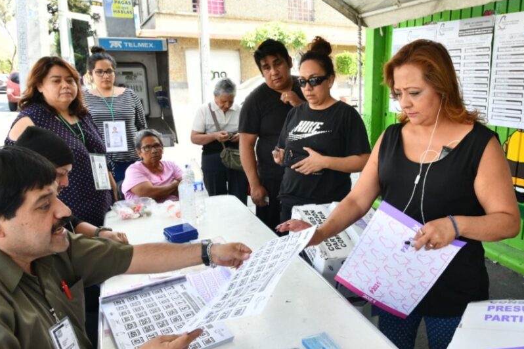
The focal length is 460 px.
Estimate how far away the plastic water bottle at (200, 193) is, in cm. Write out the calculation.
Edges: (198, 176), (199, 220)
Actual span ≈ 28.4 cm
Apparent span = √((199 - 198)² + (220 - 176)²) = 44 px
Distance = focal length · actual span / apparent span = 460 · 28.4 / 44 = 296.9 cm
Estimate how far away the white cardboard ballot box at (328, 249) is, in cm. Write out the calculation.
Edges: (297, 206), (333, 284)
Actual span ≈ 41.9 cm
Apparent span = √((333 - 297)² + (284 - 206)²) = 86 px
Distance = focal length · actual span / apparent span = 460 · 41.9 / 86 = 224.1 cm
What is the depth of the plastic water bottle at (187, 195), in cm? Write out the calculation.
Edges: (188, 164), (191, 225)
Actual span ≈ 34.8 cm
Apparent span = √((191 - 188)² + (225 - 164)²) = 61 px
Distance = focal length · actual span / apparent span = 460 · 34.8 / 61 = 262.4 cm
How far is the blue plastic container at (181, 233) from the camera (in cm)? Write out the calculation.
Edges: (164, 236), (197, 230)
Actual span ≈ 16.9 cm
Apparent span = √((197 - 164)² + (236 - 230)²) = 34 px
Distance = focal length · actual span / apparent span = 460 · 16.9 / 34 = 228.6 cm
